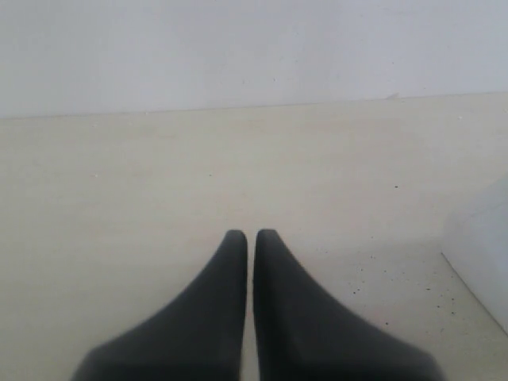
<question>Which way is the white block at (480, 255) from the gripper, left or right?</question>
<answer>right</answer>
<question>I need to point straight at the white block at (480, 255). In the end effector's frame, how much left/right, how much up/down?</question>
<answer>172 mm to the right, 92 mm down</answer>
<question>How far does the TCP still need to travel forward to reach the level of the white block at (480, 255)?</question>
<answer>around 158 mm</answer>
